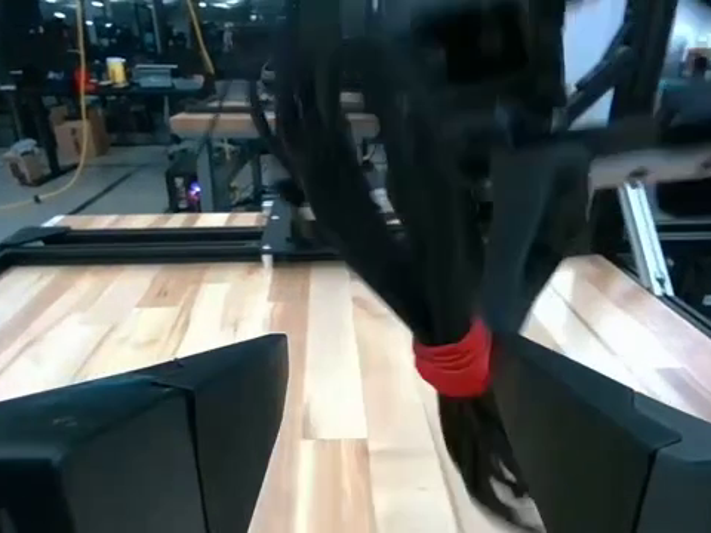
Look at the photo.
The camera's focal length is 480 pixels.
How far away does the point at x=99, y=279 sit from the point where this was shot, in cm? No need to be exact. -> The depth is 54cm.
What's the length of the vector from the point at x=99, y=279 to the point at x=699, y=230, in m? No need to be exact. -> Roughly 0.76m.
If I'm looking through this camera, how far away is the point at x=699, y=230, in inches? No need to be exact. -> It's 25in away.
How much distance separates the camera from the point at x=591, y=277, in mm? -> Roughly 559mm.
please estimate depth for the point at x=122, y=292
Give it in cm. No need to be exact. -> Approximately 51cm.
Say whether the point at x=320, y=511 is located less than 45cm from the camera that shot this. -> yes
